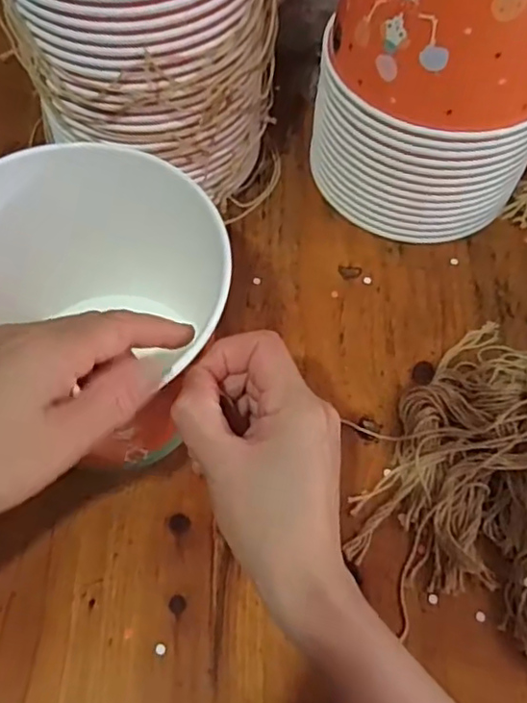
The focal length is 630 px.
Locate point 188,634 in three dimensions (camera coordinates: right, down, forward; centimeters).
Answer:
(-4.3, 16.1, 35.6)

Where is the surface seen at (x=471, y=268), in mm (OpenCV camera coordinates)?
(155, -62, 478)

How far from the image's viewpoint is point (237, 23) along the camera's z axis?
37.6cm

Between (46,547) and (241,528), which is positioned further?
(46,547)

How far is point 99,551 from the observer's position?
376 mm

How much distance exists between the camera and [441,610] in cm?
36.6

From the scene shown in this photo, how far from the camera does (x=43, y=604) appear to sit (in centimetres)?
36.2

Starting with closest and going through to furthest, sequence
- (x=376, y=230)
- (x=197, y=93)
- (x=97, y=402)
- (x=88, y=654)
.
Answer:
(x=97, y=402) → (x=88, y=654) → (x=197, y=93) → (x=376, y=230)

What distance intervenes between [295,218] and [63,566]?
0.985 ft

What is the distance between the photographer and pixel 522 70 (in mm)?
370

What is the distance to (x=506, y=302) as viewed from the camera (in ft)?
1.532

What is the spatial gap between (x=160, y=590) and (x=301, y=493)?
0.468 feet

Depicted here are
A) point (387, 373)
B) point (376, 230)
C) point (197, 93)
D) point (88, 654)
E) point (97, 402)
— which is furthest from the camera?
point (376, 230)

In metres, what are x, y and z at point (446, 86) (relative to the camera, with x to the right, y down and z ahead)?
(0.107, -0.155, 0.373)

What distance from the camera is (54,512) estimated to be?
38.5 cm

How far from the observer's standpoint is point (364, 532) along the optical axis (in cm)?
38.4

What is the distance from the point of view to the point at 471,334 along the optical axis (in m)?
0.448

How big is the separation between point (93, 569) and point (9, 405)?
19.1cm

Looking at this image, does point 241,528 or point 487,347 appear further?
point 487,347

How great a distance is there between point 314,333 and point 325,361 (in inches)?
0.89

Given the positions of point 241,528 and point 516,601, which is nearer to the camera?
point 241,528

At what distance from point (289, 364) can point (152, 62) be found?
0.204m

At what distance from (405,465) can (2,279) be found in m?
0.273
